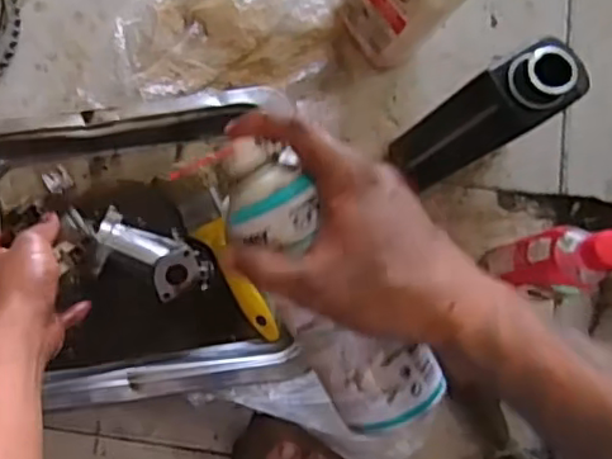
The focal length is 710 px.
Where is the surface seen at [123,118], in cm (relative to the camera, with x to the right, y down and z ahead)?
(-17.4, -10.6, 65.7)

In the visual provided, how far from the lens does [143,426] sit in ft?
2.207

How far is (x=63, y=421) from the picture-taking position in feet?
2.119

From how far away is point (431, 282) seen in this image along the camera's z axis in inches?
14.59

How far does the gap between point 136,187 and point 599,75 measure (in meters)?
0.495

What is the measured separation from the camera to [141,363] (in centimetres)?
66.9

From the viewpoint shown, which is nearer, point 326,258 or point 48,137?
point 326,258

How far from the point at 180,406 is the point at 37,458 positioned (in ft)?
0.954

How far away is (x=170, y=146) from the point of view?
721 mm

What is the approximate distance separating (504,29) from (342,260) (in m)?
0.554

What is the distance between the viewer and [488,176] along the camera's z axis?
2.668ft

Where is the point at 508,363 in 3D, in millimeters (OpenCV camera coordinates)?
(86, 61, 358)

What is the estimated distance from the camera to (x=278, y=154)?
411mm

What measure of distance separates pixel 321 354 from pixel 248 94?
0.353m

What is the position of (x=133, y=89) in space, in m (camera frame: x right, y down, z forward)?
(-0.175, -0.142, 0.701)

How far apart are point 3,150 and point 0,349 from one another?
0.281 metres

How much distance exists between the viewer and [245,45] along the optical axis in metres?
0.757

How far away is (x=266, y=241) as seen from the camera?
15.71 inches

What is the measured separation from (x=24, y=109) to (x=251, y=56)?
24.4 centimetres
